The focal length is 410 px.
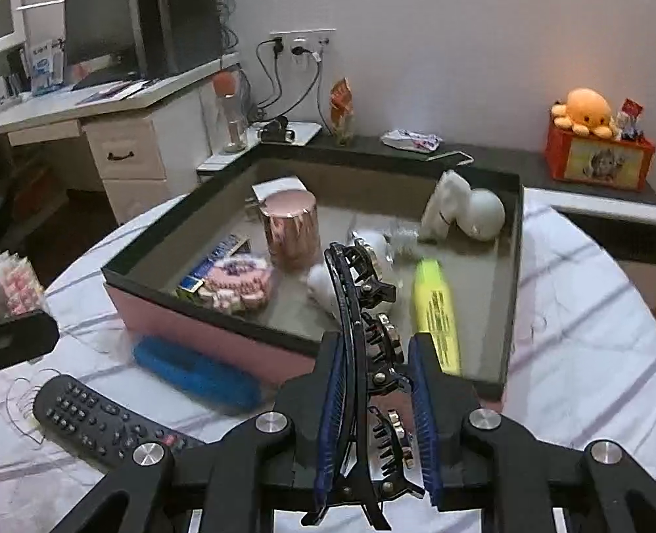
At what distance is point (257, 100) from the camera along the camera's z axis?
55.84 inches

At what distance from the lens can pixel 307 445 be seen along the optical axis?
2.94 inches

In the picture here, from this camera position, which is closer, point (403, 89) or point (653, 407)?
point (653, 407)

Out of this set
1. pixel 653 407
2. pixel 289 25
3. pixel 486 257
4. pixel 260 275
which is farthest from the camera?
pixel 289 25

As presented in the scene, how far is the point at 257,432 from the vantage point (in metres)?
0.077

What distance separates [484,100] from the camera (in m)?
1.186

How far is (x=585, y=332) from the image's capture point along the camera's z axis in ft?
0.818

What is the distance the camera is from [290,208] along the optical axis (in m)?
0.317

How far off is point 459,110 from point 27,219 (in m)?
2.274

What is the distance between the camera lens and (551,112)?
1.035 meters

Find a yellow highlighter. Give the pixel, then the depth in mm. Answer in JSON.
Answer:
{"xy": [436, 313], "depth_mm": 263}

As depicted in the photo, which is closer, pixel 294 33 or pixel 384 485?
pixel 384 485

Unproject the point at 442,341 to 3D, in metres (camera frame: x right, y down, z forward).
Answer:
(0.072, 0.048, 0.248)

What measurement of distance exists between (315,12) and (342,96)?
1.042 feet

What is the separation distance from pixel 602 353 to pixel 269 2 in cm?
141.5

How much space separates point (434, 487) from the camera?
0.217 ft

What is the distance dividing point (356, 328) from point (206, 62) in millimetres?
1358

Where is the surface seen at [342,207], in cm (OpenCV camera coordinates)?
(1.4, -6.0, 40.8)
